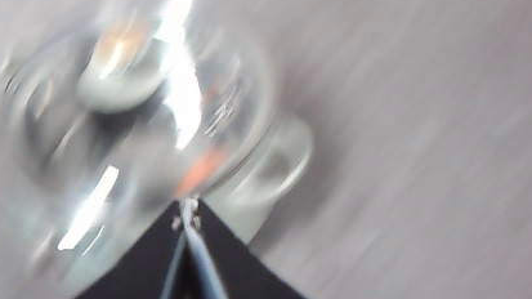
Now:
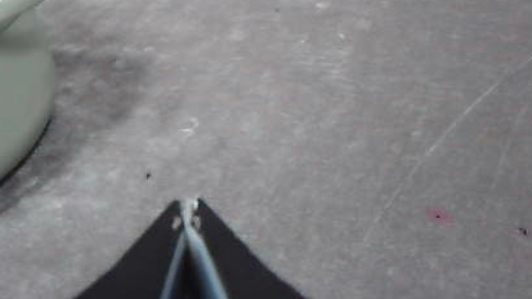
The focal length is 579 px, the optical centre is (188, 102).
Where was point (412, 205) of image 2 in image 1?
out of view
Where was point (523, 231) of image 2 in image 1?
out of view
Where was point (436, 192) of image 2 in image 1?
out of view
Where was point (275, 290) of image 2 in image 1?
on the gripper
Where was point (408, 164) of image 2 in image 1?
out of view
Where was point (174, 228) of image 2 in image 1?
on the gripper
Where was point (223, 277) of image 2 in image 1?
on the gripper
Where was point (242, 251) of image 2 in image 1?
on the gripper
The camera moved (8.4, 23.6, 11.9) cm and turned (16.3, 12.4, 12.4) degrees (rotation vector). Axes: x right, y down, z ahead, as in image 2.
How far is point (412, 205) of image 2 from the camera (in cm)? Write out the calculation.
Match in image 1: out of view, so can't triangulate
Estimated depth ≈ 29.5 cm
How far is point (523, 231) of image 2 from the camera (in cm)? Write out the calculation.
Match in image 1: out of view, so can't triangulate
Estimated depth ≈ 27.2 cm
